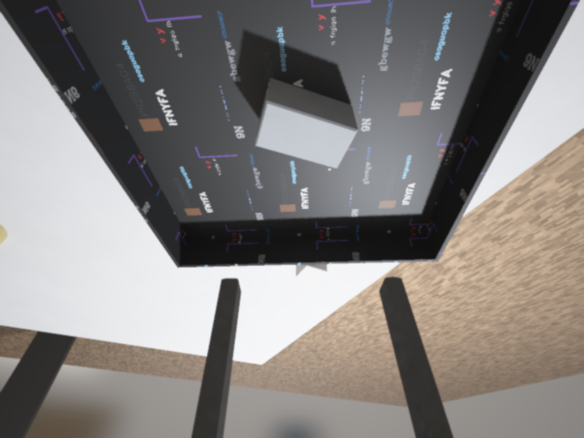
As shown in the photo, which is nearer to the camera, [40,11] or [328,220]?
[40,11]

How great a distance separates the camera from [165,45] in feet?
0.596

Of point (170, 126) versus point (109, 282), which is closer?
point (170, 126)

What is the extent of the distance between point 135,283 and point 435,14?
459 mm

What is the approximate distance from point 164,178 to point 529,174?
1.438m

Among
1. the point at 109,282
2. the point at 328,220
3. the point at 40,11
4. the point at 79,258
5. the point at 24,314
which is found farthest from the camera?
the point at 24,314

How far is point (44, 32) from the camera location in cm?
15.7

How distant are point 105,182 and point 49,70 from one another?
131 millimetres

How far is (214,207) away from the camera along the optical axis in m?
0.291

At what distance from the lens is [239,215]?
300 mm

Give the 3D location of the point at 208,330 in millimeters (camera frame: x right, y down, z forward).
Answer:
(-163, 217, 553)

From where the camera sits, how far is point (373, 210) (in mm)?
290

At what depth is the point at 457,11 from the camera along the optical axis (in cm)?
16.5

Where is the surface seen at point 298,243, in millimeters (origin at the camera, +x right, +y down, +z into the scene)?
(7, 27, 313)

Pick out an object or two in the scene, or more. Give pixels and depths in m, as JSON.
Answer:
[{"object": "block", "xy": [305, 124], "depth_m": 0.182}, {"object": "tray", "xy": [208, 92], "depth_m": 0.204}, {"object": "cube", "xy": [311, 271], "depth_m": 0.332}]

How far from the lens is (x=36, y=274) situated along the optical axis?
407 millimetres

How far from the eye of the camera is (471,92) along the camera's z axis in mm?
199

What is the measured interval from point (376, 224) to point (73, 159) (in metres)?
0.297
